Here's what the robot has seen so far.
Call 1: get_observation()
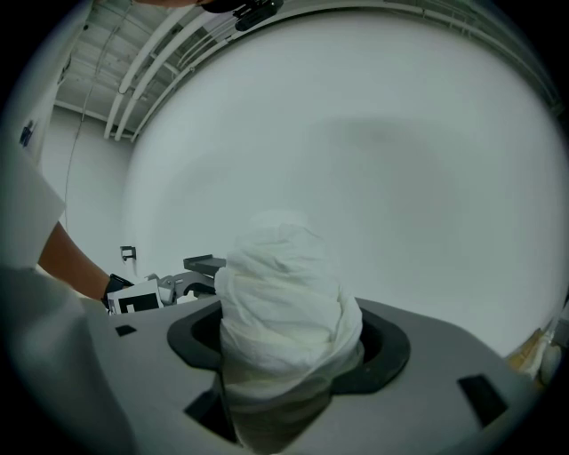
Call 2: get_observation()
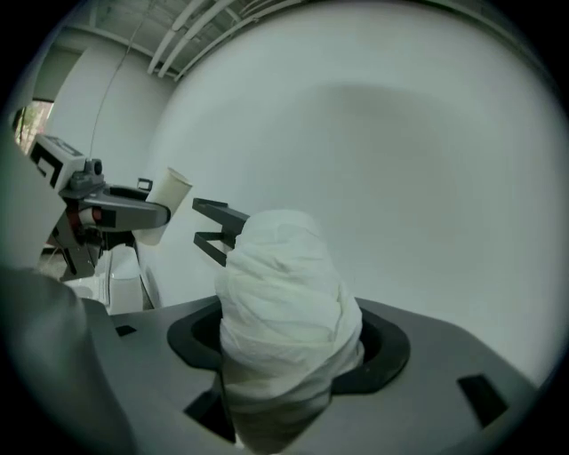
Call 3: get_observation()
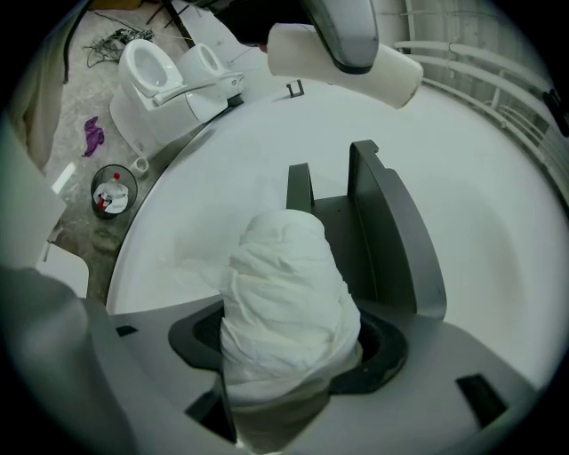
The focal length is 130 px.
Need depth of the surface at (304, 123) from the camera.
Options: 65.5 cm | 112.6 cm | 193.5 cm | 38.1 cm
38.1 cm
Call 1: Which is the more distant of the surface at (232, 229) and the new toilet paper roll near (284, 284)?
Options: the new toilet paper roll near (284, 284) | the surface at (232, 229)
the surface at (232, 229)
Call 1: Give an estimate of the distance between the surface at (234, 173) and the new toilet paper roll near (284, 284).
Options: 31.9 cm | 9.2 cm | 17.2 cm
31.9 cm
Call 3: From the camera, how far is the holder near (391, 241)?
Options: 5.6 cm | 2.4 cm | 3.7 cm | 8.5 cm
8.5 cm
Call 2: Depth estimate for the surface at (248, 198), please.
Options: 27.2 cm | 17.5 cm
27.2 cm
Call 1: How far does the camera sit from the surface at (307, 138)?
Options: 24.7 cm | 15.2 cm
24.7 cm
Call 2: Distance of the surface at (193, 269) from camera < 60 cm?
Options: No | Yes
Yes
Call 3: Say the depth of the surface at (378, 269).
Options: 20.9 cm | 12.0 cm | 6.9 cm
12.0 cm
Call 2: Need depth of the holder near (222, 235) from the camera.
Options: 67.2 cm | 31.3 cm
31.3 cm
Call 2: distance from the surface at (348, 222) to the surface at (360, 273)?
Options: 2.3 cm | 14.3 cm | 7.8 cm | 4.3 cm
7.8 cm
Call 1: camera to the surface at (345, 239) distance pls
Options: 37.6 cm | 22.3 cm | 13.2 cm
22.3 cm
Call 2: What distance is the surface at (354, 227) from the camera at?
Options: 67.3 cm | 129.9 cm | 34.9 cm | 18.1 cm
18.1 cm
